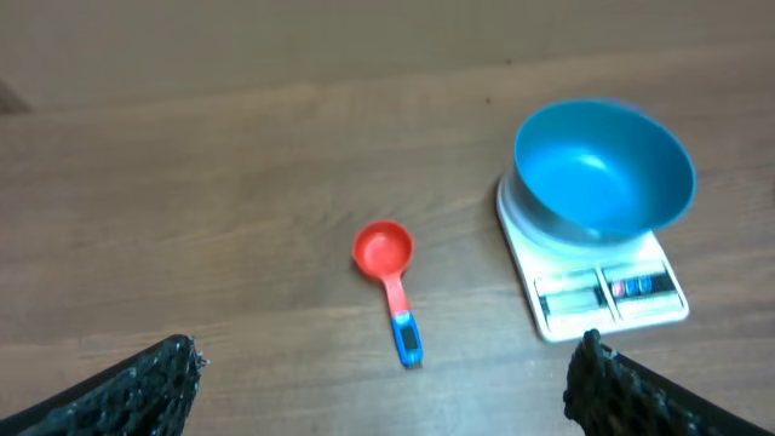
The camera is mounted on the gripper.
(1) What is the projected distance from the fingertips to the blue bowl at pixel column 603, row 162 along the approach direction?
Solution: In the pointing direction, the distance still to close between the jaws and the blue bowl at pixel column 603, row 162 is 361 millimetres.
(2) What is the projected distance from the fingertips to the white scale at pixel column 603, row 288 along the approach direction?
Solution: In the pointing direction, the distance still to close between the jaws and the white scale at pixel column 603, row 288 is 256 millimetres.
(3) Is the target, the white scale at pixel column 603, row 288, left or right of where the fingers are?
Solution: The side of the gripper that the white scale at pixel column 603, row 288 is on is the right.
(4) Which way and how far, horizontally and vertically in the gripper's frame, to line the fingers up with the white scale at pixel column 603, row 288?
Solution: In the tool frame, pointing the fingers straight at the white scale at pixel column 603, row 288 calls for a shift of 218 millimetres to the right and 167 millimetres down.
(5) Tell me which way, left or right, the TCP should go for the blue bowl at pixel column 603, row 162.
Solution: To line up with the blue bowl at pixel column 603, row 162, the gripper must shift right.
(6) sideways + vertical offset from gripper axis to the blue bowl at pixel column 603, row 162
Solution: Aligning the claw with the blue bowl at pixel column 603, row 162 in the gripper frame takes 246 millimetres to the right and 67 millimetres down.
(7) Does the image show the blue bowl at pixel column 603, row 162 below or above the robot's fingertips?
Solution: In the image, the blue bowl at pixel column 603, row 162 is above the robot's fingertips.
